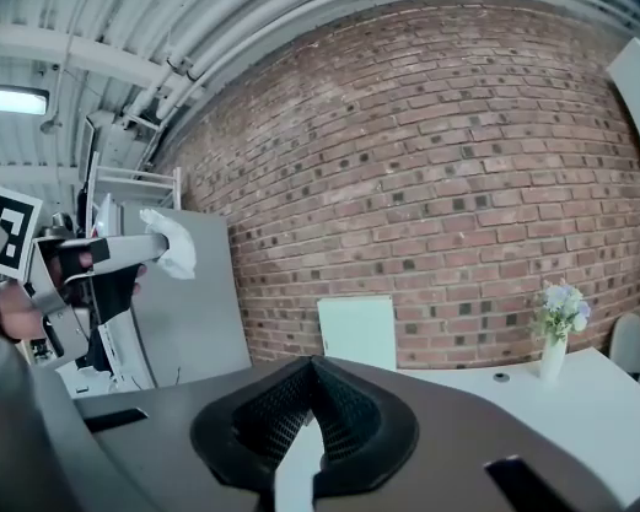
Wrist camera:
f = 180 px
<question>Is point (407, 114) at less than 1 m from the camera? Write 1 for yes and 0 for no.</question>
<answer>1</answer>
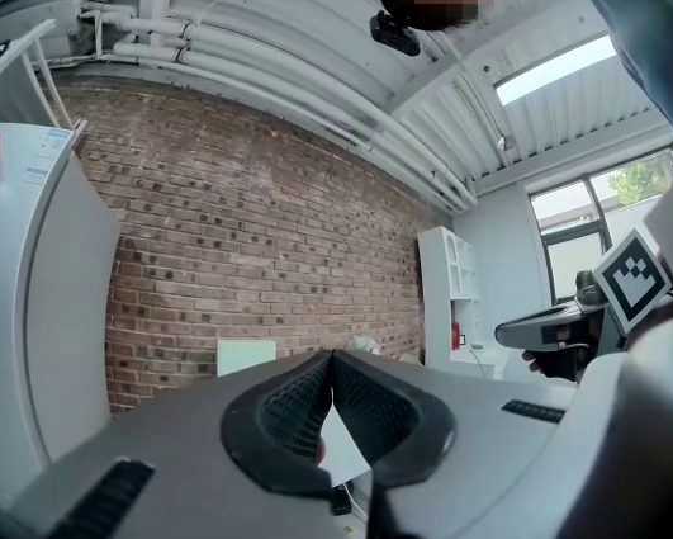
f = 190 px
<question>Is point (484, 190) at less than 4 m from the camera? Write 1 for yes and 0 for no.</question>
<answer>1</answer>
